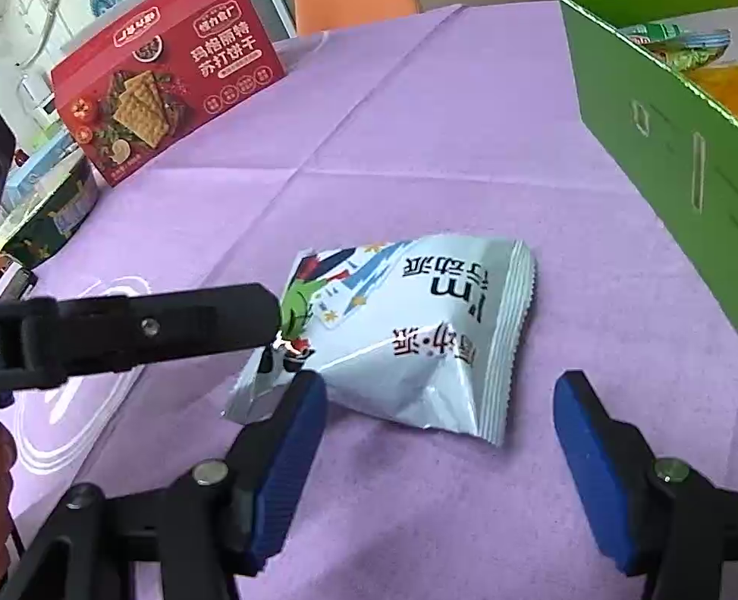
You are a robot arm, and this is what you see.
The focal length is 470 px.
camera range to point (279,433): 0.10 m
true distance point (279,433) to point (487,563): 0.07 m
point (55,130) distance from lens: 2.67 m
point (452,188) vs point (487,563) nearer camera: point (487,563)
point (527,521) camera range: 0.11 m
